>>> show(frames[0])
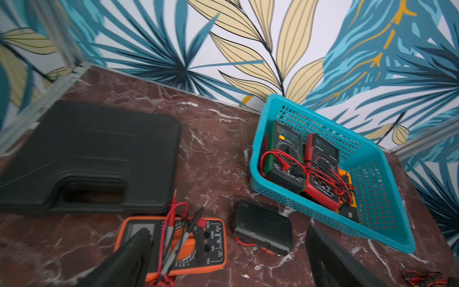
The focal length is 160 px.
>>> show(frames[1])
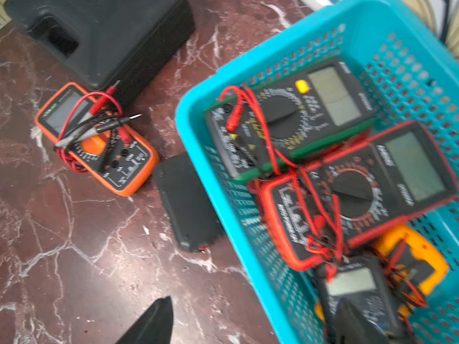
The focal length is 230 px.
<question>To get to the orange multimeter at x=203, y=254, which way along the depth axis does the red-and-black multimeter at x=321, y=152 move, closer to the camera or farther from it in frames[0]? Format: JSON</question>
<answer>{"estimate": "closer"}</answer>
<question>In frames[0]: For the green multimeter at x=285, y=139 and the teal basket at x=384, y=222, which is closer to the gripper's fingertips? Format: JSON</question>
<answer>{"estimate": "green multimeter"}</answer>
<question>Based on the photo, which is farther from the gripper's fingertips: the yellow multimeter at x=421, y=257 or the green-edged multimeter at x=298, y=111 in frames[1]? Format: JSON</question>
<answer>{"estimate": "yellow multimeter"}</answer>
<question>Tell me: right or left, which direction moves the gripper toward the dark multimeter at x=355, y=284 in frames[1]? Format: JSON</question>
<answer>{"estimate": "right"}</answer>
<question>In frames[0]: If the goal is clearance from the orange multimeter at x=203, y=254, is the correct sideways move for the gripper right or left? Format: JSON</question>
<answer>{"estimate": "right"}</answer>
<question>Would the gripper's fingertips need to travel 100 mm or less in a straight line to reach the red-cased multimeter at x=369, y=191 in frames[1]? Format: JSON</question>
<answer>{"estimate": false}</answer>
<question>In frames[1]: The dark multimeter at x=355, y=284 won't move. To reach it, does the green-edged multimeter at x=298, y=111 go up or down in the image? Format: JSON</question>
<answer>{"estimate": "down"}</answer>
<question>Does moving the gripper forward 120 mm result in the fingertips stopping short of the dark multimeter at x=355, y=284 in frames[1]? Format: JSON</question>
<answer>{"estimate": false}</answer>
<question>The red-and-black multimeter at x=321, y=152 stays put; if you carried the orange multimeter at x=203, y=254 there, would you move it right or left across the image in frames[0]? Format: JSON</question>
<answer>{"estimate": "right"}</answer>
